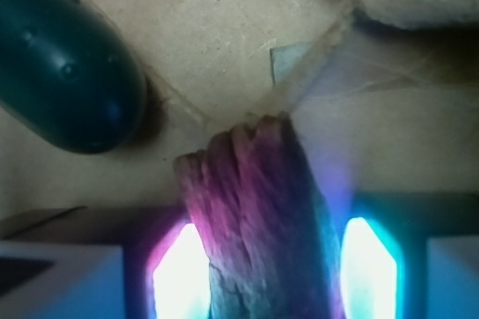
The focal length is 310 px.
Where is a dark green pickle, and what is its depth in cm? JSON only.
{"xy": [56, 58], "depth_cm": 3.9}
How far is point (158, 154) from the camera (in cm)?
6.1
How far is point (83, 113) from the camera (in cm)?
4.2
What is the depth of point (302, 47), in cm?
5.8
